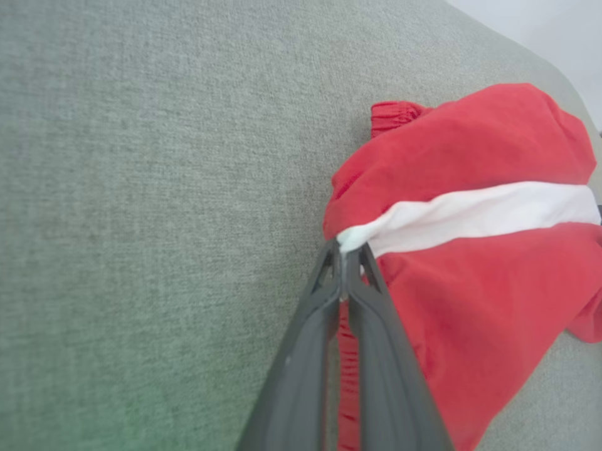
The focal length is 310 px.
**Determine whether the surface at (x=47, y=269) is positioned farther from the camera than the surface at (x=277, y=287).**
No

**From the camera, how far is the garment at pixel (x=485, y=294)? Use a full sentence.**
From the lens, the garment at pixel (x=485, y=294) is about 11.3 cm away.

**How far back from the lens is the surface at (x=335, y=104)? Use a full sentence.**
From where the picture was taken, the surface at (x=335, y=104) is about 16.7 cm away.

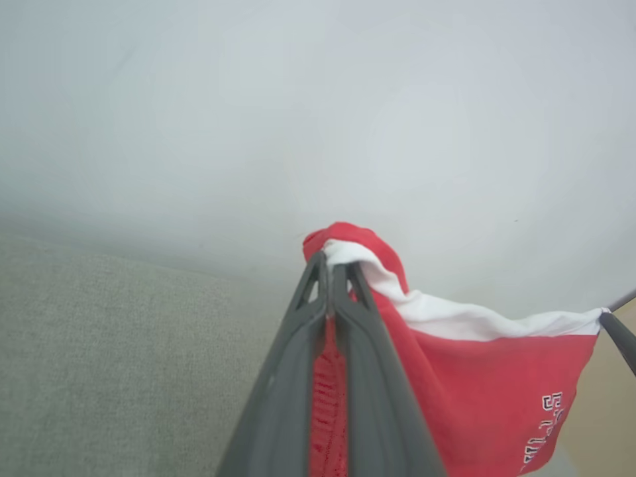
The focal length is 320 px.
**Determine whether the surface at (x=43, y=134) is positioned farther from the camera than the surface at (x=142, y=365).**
Yes

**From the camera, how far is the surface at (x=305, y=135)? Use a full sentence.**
From the lens, the surface at (x=305, y=135) is about 40.3 cm away.

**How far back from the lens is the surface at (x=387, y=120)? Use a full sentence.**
From where the picture was taken, the surface at (x=387, y=120) is about 42.1 cm away.

